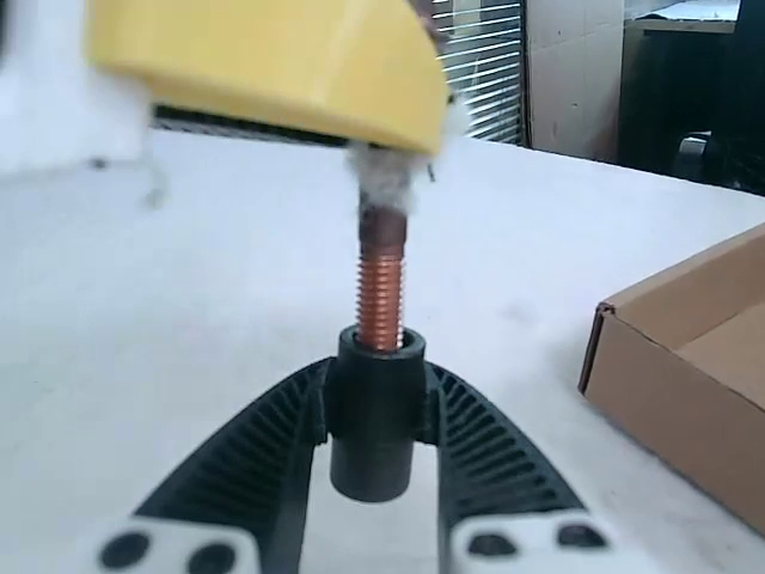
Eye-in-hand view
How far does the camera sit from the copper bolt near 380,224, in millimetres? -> Maybe 110 millimetres.
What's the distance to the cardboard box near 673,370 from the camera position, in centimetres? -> About 16.5 centimetres from the camera.
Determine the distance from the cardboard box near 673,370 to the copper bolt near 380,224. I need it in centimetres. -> Estimated: 11.0 centimetres.
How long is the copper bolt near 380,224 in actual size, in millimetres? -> I'd put the copper bolt near 380,224 at 30 millimetres.
